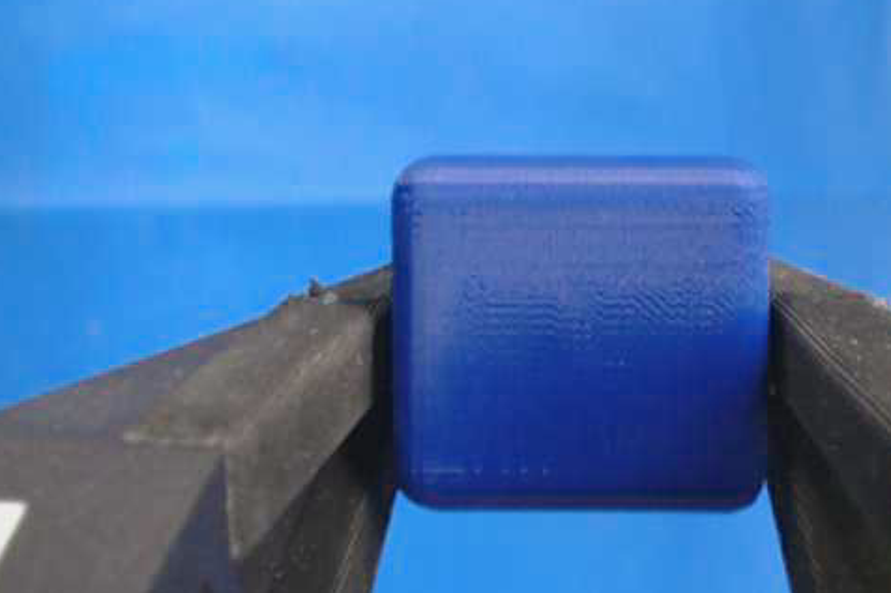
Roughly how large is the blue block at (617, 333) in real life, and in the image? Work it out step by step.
True size ≈ 4.2 cm
Endpoints: (395, 333), (768, 333)
Size in pixels = 768 - 395 = 373 px
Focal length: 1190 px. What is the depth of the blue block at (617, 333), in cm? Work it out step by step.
Depth = focal length * true size / size in pixels = 1190 * 4.2 / 373 = 13.4 cm
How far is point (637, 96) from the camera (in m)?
0.40
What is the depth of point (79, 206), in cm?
38.8
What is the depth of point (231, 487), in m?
0.10
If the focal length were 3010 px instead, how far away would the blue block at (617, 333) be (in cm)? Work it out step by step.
Depth = focal length * true size / size in pixels = 3010 * 4.2 / 373 = 33.9 cm
